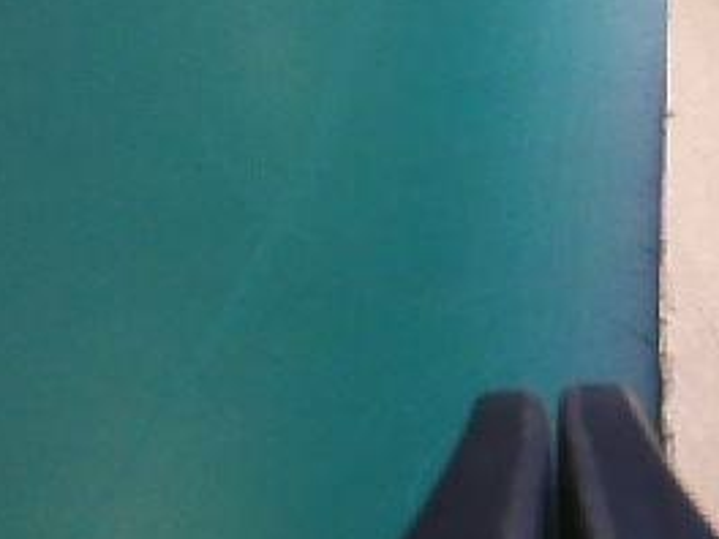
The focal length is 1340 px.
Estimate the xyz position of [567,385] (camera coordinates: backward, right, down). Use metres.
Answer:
(-0.344, 0.053, 0.030)

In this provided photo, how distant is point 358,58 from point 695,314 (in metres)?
0.160

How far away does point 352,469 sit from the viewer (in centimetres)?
33.7

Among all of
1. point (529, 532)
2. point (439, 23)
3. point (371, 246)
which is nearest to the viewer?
point (529, 532)

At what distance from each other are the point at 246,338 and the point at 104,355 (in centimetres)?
3.8

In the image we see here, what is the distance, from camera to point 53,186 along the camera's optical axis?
1.413 ft

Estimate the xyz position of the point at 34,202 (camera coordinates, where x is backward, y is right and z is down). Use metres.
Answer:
(-0.427, -0.097, -0.021)

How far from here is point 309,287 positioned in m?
0.382

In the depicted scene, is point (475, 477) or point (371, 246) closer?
point (475, 477)

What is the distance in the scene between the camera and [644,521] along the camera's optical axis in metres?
0.092

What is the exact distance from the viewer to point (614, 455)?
0.101 m

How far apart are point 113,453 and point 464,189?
124 mm

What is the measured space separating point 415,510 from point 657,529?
0.238 meters

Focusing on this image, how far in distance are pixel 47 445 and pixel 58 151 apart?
118 mm

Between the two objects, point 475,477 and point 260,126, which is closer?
point 475,477

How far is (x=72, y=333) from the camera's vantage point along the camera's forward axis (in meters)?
0.385

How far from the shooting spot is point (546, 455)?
0.335 feet

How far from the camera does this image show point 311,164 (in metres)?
0.420

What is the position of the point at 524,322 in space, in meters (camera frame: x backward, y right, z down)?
(-0.361, 0.044, 0.014)

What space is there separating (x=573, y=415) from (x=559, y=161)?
0.300 meters

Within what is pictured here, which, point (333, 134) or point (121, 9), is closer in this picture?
point (333, 134)

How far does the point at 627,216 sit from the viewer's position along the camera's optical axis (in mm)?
382

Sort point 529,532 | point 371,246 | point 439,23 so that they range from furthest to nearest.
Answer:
point 439,23
point 371,246
point 529,532
